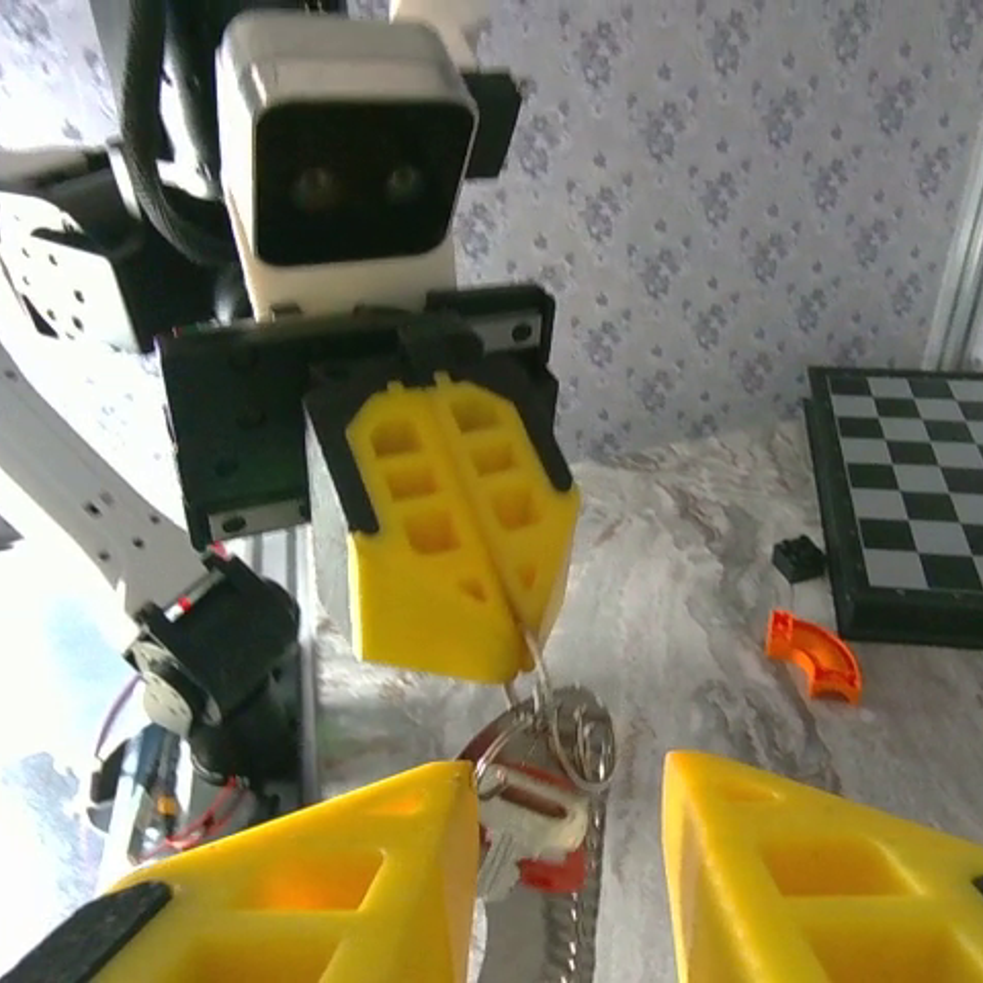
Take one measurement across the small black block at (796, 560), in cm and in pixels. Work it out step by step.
Actual span: about 4.0 cm
Opposite edges: (775, 566), (823, 553)
Span in the image = sqrt((823 - 775)^2 + (566 - 553)^2) = 50 px
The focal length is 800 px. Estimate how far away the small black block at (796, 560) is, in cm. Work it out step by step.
Depth = focal length * actual span / span in the image = 800 * 4.0 / 50 = 64.0 cm
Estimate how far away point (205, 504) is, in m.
0.197
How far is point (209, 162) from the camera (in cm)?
21.9
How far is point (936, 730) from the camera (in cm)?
53.1
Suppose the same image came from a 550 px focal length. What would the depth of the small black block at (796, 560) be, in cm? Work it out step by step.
Depth = focal length * actual span / span in the image = 550 * 4.0 / 50 = 44.0 cm
